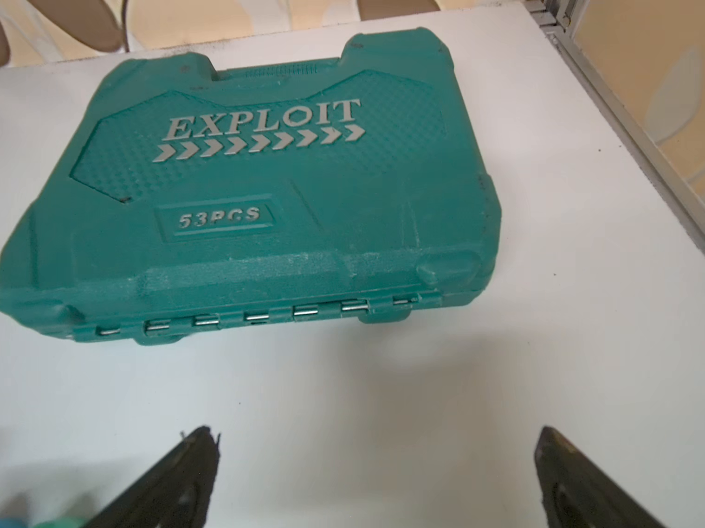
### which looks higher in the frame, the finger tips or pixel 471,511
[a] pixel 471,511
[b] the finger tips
b

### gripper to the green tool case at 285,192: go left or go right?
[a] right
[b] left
b

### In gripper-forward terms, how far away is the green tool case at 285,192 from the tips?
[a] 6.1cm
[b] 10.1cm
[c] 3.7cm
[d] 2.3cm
b

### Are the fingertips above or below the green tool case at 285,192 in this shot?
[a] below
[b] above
a

